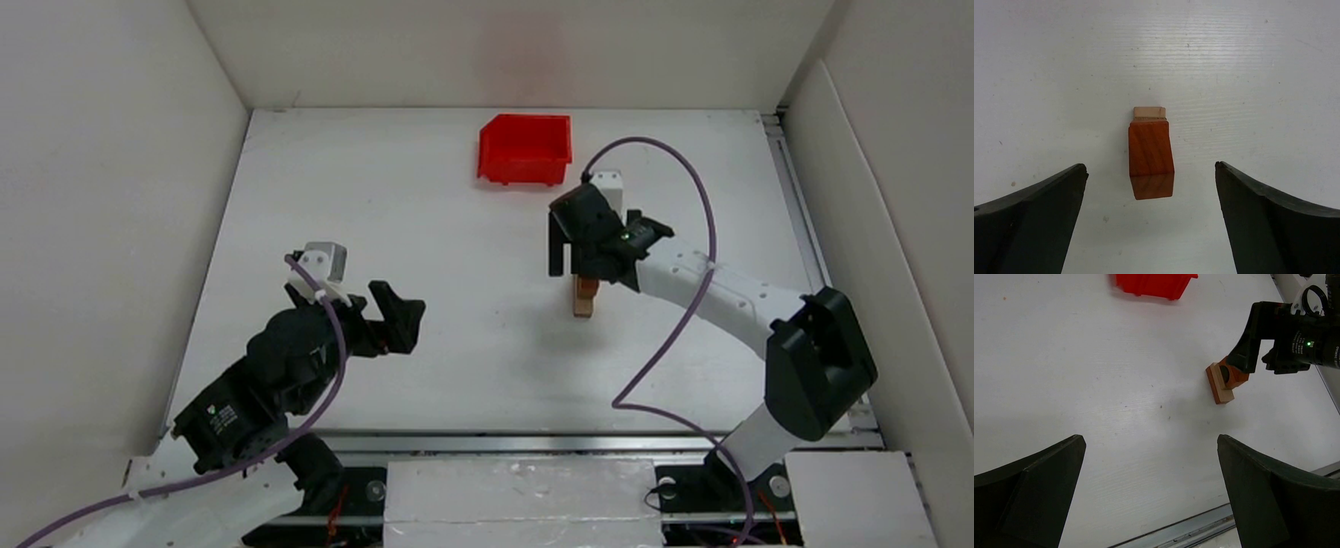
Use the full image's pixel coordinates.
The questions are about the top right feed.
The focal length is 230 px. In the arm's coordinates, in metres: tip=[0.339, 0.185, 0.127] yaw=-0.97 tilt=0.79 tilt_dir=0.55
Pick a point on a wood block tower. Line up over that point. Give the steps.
Wood block tower: pixel (1151, 161)
Going straight down, the gripper lands at: (1150, 162)
Offset right in the image ≈ 0.001 m
Offset up in the image ≈ 0.001 m
Image right, in the arm's axes = (cos(yaw), sin(yaw)) = (cos(-0.97), sin(-0.97)) = (0.565, -0.825)
Image up, in the arm's axes = (-sin(yaw), cos(yaw)) = (0.825, 0.565)
Move = offset right × image right + offset up × image up = 0.001 × (0.565, -0.825) + 0.001 × (0.825, 0.565) = (0.001, 0.000) m
New position = tip + move = (0.339, 0.185) + (0.001, 0.000) = (0.340, 0.185) m
Distance to move = √(0.001² + 0.000²) = 0.001 m
Lined up before the move (within 0.02 m)? 0.001 < 0.02, so yes
